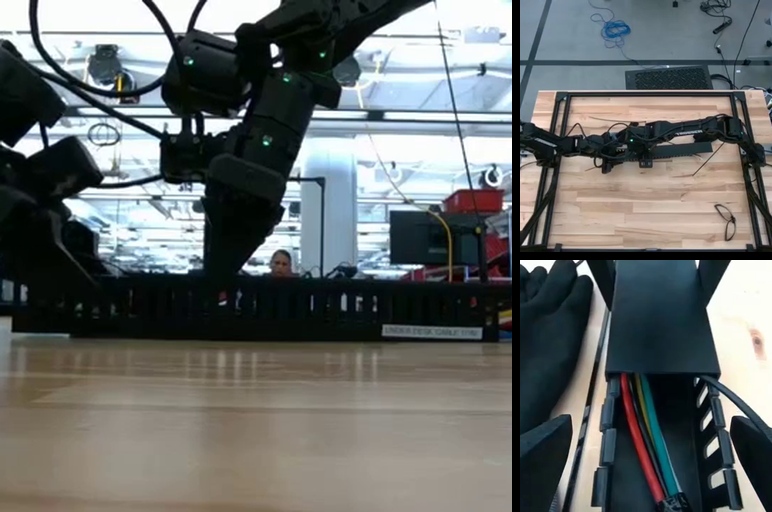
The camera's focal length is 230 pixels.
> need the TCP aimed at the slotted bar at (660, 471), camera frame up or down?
down
